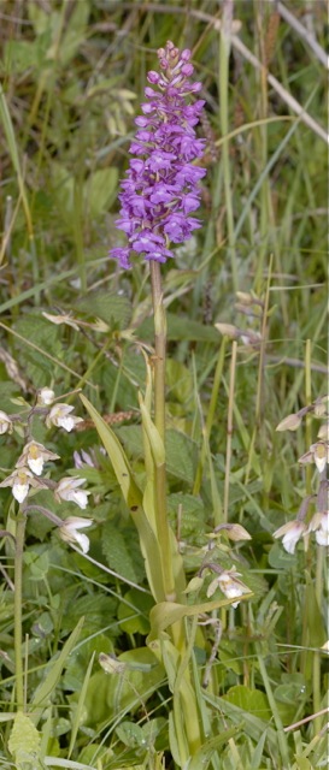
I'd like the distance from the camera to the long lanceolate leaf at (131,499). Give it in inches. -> about 30in
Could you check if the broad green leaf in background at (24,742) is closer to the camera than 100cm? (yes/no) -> yes
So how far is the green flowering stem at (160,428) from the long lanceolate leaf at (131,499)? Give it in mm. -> about 39mm
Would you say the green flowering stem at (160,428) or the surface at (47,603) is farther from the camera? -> the surface at (47,603)
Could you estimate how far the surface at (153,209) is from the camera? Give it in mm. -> about 726mm
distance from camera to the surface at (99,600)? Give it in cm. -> about 89cm
